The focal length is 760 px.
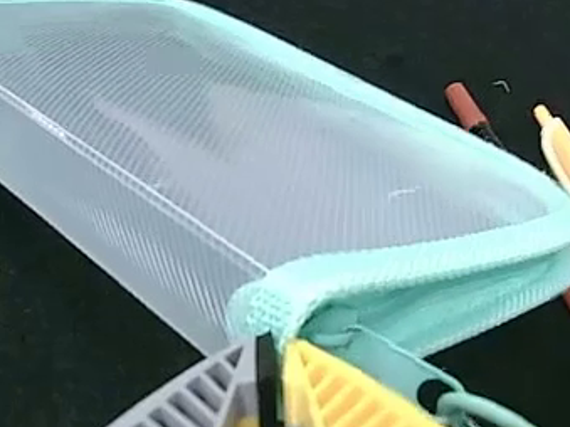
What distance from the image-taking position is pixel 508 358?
247 mm

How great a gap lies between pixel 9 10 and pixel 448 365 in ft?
0.617

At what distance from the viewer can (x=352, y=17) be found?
1.154 ft

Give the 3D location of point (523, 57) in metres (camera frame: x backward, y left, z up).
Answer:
(-0.358, -0.113, 0.073)

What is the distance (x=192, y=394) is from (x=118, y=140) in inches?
4.97

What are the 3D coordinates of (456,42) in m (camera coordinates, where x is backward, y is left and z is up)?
(-0.355, -0.080, 0.080)

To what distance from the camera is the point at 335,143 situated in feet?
0.781

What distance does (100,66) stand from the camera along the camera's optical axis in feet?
0.840

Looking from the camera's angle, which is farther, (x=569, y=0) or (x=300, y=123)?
(x=569, y=0)

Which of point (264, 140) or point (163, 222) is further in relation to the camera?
point (264, 140)

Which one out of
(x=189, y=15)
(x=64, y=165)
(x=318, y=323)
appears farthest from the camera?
(x=189, y=15)

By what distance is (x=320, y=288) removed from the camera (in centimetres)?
12.9

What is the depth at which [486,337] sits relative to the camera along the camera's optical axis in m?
0.251

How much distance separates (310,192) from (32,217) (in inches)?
3.70

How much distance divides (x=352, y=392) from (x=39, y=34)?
204 millimetres

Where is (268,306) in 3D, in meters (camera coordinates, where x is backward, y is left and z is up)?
(-0.128, 0.003, -0.016)

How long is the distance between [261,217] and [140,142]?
0.157 feet

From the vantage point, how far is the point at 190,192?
206mm

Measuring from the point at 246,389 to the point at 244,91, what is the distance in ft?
0.526

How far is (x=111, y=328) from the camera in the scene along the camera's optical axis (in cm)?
22.6

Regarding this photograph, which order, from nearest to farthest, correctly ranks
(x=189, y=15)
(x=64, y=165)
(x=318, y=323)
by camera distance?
(x=318, y=323)
(x=64, y=165)
(x=189, y=15)

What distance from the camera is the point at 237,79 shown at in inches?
10.37

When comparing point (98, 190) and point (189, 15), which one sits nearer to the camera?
point (98, 190)
